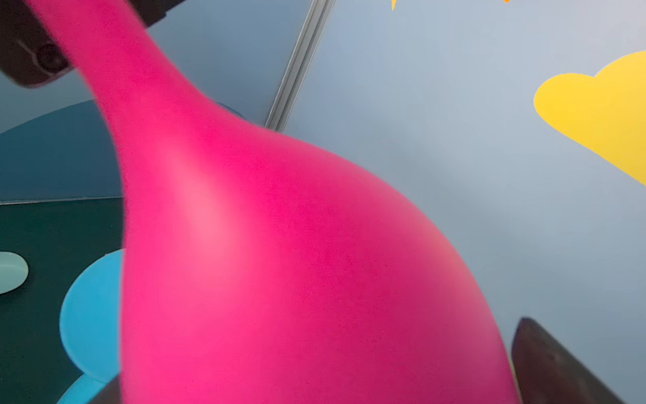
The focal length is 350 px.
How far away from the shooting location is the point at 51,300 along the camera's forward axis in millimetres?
533

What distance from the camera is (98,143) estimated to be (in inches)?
27.05

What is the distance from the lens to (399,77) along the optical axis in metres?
0.592

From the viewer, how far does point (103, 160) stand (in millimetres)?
712

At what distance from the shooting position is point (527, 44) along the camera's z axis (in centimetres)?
43.5

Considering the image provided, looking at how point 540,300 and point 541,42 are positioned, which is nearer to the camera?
point 541,42

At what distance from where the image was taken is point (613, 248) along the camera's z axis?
398mm

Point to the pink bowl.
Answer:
[299, 287]

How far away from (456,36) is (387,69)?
0.139 m

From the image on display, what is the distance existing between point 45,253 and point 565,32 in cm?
79.7

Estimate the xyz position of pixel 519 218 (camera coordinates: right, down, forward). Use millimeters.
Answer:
(268, 18, 471)

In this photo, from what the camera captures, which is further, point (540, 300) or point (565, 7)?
point (540, 300)

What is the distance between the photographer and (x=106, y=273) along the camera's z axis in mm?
196

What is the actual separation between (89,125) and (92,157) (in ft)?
0.218

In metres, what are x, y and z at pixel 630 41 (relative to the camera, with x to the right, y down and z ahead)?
(0.352, -0.171, 0.356)

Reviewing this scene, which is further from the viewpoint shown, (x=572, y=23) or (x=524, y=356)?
(x=572, y=23)

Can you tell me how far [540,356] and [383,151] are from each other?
0.564 m

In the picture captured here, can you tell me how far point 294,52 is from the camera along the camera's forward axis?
2.504 ft
